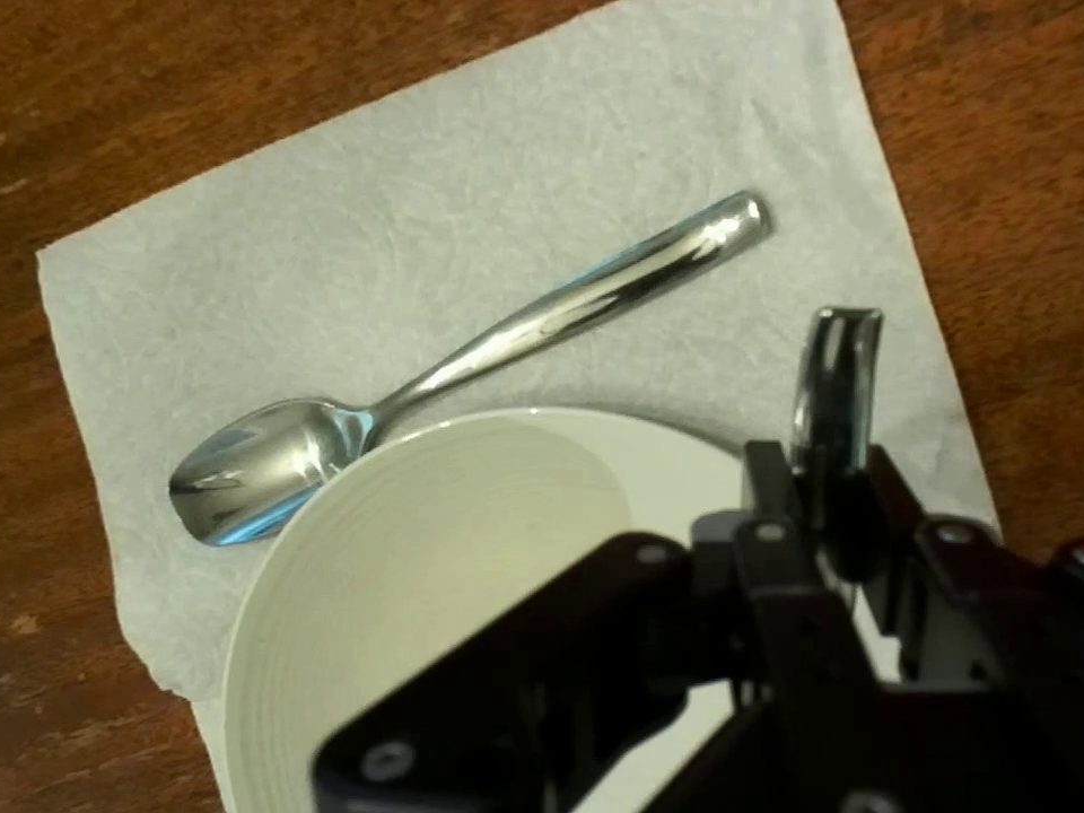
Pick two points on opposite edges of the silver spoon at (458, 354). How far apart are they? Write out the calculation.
Real size ≈ 18.3 cm
Edge pixels: (182, 521), (676, 223)
Size in pixels = sqrt((676 - 182)^2 + (521 - 223)^2) = 577 px
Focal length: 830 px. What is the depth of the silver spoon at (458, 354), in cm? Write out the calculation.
Distance = focal length * real size / size in pixels = 830 * 18.3 / 577 = 26.3 cm
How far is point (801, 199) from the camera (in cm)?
24.3
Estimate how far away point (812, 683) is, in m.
0.087
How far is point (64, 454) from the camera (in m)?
0.297
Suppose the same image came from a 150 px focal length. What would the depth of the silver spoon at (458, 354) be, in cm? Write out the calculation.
Distance = focal length * real size / size in pixels = 150 * 18.3 / 577 = 4.8 cm
